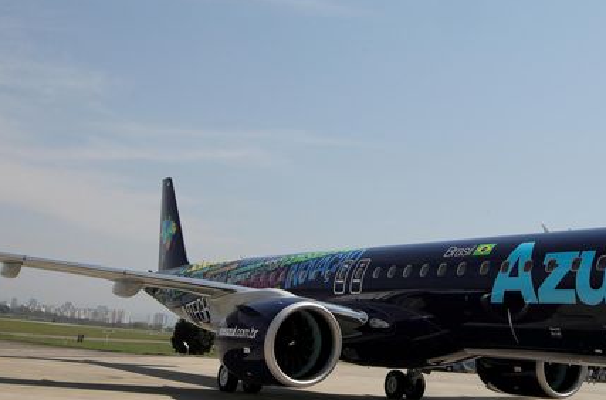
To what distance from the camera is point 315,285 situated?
21.9 m

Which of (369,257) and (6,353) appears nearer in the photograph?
(369,257)

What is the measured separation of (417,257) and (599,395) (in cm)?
1566

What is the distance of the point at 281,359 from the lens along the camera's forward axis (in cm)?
1756

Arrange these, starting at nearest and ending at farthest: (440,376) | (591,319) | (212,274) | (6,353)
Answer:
(591,319) → (212,274) → (6,353) → (440,376)

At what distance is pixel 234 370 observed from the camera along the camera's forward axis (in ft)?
55.4

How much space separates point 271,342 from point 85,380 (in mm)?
7900

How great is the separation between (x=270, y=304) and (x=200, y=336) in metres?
32.3

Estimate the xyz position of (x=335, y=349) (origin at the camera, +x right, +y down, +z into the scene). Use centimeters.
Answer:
(68, 304, 1643)

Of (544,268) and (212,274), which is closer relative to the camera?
(544,268)

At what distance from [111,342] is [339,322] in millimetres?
52002

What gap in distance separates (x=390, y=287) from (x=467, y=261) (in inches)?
97.1

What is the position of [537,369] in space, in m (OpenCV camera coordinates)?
(5.29, 3.85, 17.74)

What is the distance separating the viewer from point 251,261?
89.0 ft

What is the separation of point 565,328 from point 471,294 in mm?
2723

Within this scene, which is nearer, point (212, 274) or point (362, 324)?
point (362, 324)

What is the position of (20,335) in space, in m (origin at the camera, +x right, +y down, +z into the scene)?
(-21.46, 10.43, 65.45)

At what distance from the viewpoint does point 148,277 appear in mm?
20230

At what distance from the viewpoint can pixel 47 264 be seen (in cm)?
2082

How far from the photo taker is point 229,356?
17078 mm

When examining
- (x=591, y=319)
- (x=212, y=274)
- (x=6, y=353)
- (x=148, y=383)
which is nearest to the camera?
(x=591, y=319)

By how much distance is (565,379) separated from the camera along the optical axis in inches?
723

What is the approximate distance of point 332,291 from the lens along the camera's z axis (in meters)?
20.9
